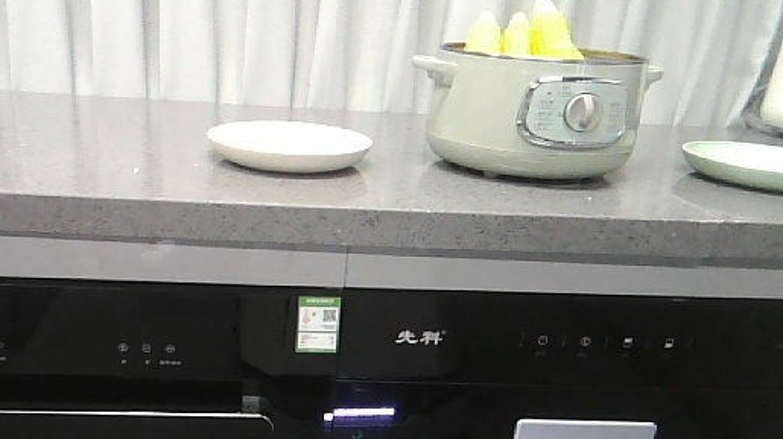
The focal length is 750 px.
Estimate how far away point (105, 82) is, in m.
1.280
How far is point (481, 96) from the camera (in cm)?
82.9
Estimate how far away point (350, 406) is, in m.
0.839
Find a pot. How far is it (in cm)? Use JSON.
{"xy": [516, 116], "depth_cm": 81.1}
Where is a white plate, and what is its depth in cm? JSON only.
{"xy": [729, 164], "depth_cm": 88.7}
